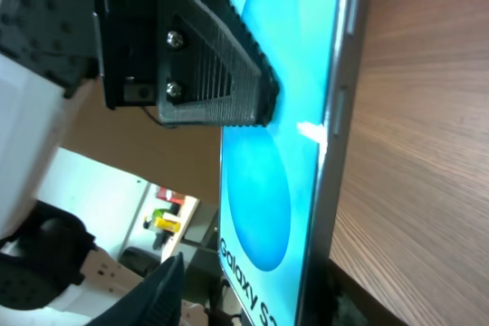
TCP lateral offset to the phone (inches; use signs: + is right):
+0.4
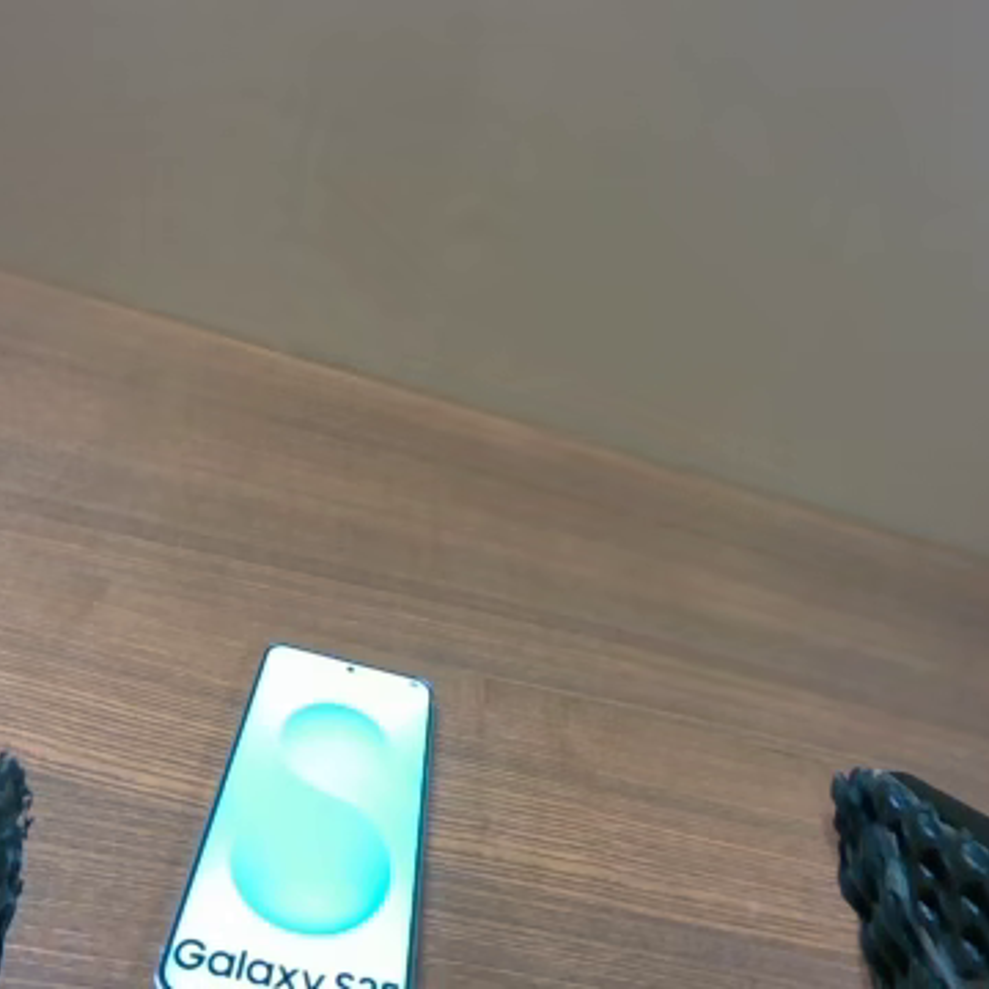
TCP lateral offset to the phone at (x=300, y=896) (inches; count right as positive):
-1.7
